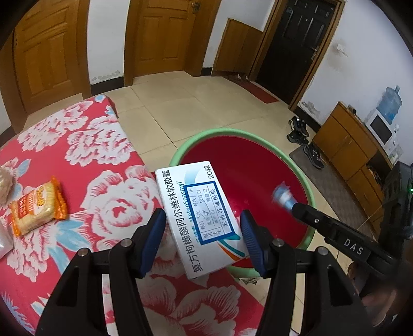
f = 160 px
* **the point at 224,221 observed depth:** 0.112 meters
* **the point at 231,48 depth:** 1.622 meters
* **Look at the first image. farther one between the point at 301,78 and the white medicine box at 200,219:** the point at 301,78
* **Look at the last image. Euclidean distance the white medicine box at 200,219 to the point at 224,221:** 0.018 meters
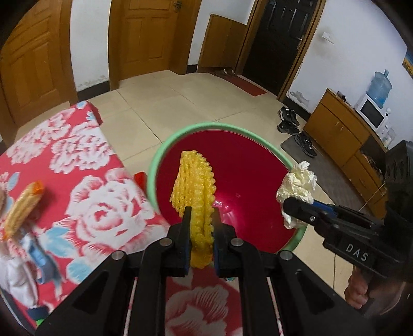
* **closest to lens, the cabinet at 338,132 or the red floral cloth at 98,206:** the red floral cloth
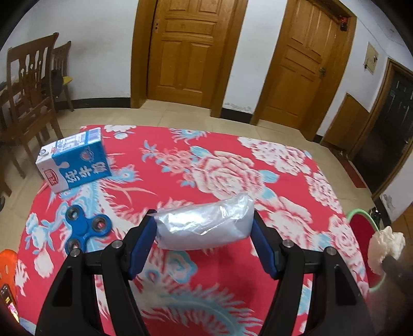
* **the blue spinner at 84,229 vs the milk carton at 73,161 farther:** the milk carton
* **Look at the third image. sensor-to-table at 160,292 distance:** 0.117 meters
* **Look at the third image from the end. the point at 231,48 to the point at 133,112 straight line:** 1.586 meters
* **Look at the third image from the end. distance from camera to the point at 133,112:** 1.087 meters
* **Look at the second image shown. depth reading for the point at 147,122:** 1.056 meters
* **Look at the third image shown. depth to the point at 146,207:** 0.184 meters
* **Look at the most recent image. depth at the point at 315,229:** 0.196 meters
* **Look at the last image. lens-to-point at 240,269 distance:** 0.148 meters
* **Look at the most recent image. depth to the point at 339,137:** 1.685 meters
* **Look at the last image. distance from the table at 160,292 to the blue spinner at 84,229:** 0.108 meters
